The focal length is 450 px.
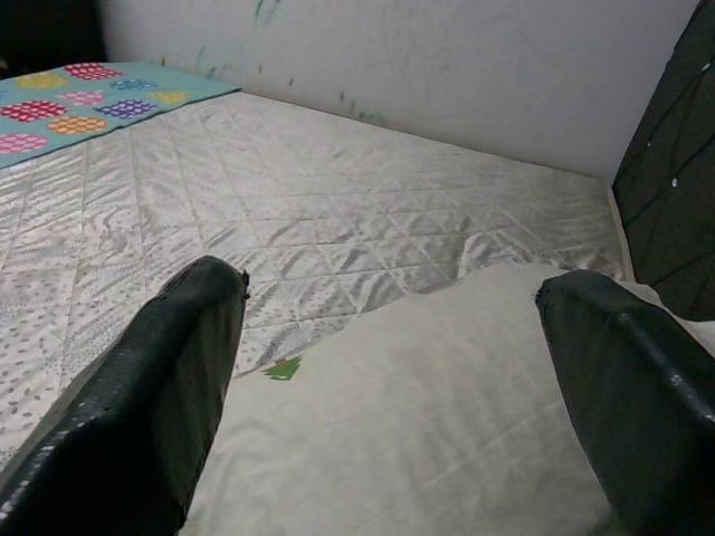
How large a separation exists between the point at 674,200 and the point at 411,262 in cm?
45.9

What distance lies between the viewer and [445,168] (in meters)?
1.16

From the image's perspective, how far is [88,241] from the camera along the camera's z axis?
0.74m

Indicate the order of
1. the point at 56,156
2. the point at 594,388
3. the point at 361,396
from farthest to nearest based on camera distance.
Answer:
the point at 56,156 > the point at 361,396 > the point at 594,388

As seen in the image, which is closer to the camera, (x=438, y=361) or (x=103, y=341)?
(x=438, y=361)

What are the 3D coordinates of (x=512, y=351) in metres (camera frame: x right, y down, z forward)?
(0.135, 0.079, 0.403)

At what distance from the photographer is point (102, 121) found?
1.16 meters

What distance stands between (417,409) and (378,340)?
0.09 m

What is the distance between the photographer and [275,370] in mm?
418

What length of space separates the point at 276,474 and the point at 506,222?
2.552 feet

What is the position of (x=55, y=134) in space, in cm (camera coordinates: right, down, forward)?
(-71.5, -30.1, 106.4)

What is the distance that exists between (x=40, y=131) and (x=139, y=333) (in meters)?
1.28

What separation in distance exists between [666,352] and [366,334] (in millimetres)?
381

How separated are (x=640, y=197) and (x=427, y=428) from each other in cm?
84.9

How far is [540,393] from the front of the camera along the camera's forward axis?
369 mm

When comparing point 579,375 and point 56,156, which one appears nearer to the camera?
point 579,375

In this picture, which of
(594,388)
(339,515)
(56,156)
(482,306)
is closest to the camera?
(594,388)

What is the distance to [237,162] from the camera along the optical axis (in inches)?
41.33

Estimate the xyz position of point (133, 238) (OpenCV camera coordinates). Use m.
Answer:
(-0.378, -0.040, 0.757)

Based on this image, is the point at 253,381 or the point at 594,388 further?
the point at 253,381

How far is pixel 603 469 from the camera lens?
0.08m

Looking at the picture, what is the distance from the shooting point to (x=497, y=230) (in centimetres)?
92.7

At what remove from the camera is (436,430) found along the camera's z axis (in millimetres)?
333
